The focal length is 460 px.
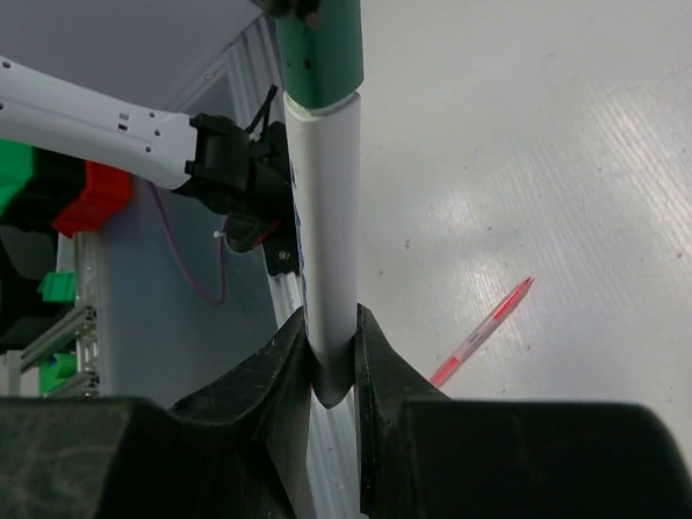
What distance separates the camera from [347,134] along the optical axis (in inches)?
2.96

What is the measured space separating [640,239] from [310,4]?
0.357 m

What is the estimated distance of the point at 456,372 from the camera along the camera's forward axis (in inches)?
15.94

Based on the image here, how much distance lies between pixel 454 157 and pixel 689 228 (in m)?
0.202

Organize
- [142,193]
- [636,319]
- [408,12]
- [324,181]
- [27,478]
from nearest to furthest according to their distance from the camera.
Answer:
[27,478], [324,181], [636,319], [408,12], [142,193]

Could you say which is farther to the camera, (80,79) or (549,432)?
(80,79)

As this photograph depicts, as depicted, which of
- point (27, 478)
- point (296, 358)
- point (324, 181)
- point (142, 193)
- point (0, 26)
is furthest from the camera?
point (142, 193)

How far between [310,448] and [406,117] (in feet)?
1.204

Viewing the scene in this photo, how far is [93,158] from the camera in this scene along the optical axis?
40.2 centimetres

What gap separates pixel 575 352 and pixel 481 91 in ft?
0.840

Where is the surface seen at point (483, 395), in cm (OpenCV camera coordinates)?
(11.7, 11.6, 38.7)

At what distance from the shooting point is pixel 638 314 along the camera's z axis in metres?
0.330

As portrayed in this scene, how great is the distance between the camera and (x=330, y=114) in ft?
0.234

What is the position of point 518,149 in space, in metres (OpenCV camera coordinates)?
(0.155, -0.099, 0.407)

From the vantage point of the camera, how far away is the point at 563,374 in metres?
0.353

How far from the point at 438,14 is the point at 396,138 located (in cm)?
14.1

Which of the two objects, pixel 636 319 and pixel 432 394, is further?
pixel 636 319

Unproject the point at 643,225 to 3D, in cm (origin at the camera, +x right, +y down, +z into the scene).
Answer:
(22.4, -2.5, 33.8)

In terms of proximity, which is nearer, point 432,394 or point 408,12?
point 432,394

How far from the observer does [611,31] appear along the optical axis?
376 mm

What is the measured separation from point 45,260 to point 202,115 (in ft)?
4.030

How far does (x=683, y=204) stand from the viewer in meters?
0.326

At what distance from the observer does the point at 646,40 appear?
0.360 meters
